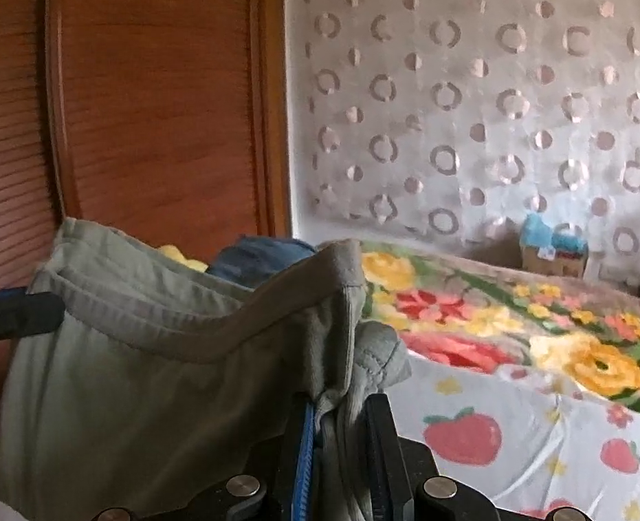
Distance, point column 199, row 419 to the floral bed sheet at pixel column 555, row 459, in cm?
Around 33.7 centimetres.

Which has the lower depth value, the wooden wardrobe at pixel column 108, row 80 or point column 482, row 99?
The wooden wardrobe at pixel column 108, row 80.

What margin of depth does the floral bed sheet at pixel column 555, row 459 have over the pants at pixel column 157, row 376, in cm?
Around 15.3 centimetres.

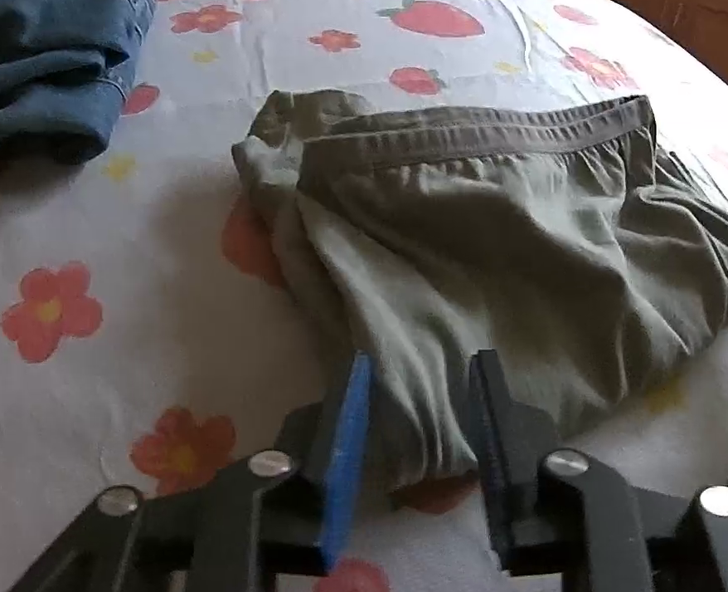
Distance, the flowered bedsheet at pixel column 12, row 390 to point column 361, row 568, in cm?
Around 12.8 centimetres.

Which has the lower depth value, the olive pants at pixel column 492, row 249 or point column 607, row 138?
The olive pants at pixel column 492, row 249.

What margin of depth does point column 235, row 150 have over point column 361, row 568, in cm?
Around 7.4 centimetres.

